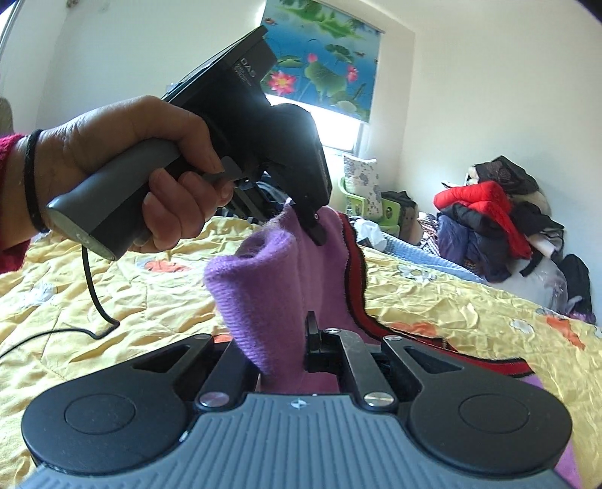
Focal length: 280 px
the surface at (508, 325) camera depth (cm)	42.7
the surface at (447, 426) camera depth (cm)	4.3
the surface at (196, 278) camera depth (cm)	45.2
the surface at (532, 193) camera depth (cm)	131.2
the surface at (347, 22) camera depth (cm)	202.5
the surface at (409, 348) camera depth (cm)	8.1
